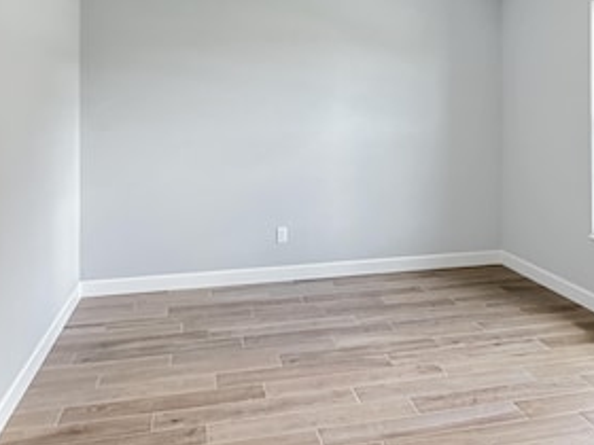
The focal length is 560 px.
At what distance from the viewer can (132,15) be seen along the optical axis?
4040 millimetres

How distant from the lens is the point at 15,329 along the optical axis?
275 centimetres

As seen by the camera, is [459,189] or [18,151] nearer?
[18,151]

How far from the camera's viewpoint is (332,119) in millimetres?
4437

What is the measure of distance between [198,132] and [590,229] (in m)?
2.88

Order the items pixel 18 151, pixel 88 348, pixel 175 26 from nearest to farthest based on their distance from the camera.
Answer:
pixel 18 151
pixel 88 348
pixel 175 26

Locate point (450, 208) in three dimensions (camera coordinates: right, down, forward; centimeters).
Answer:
(132, -14, 472)

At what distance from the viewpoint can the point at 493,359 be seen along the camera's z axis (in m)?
3.08

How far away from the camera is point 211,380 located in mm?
2947

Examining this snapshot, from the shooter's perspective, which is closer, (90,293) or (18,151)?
(18,151)

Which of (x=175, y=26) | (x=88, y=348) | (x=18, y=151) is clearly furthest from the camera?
(x=175, y=26)

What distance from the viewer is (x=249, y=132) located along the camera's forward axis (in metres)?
4.34

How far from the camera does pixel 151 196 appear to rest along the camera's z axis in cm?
429

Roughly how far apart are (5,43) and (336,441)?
216cm

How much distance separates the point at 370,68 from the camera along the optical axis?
14.5 feet

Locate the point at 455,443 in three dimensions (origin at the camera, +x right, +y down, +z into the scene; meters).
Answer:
(0.64, 0.87, 2.33)

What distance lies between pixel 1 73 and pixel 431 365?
97.1 inches

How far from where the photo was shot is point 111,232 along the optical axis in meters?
4.28

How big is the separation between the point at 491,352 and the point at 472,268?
5.56 feet

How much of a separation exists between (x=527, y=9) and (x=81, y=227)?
375cm

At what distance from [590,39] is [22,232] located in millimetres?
3538

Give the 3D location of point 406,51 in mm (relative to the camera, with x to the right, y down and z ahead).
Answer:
(906, -1415, 4445)

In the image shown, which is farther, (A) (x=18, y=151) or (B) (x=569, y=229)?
(B) (x=569, y=229)
